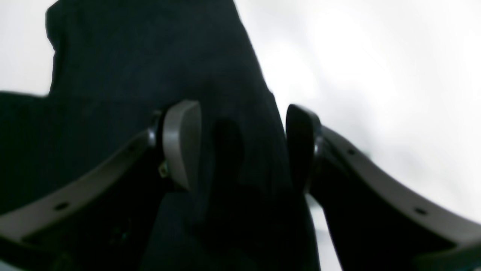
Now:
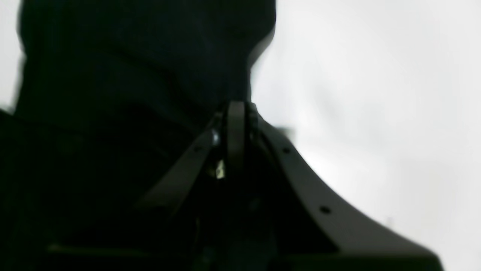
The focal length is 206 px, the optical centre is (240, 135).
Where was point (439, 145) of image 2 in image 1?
[437, 55]
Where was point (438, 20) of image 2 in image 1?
out of view
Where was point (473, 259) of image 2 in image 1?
out of view
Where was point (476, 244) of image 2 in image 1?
out of view
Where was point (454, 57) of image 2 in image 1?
out of view
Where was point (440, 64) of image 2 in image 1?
out of view
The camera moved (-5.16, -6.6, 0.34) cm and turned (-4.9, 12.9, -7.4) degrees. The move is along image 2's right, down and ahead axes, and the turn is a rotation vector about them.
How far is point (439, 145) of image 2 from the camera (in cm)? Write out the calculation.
Same point in image 1: (437, 55)
Lens distortion: small
Without the rotation = (437, 55) rotated by (4.9, -12.9, 7.4) degrees = (375, 69)
Shift in y = 69 − 145 = -76 px
Pixels from centre = 69 − 135 = -66 px
Depth = (focal length × move down − pixels from centre × move ahead) / shift = (206 × (-6.6) − (-66) × 0.34) / (-76) = (-1359.6 − (-22.44)) / (-76) = -1337.16 / (-76) = 17.6 cm
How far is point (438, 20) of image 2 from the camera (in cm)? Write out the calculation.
Same point in image 1: out of view, so can't triangulate
Depth ≈ 18.1 cm
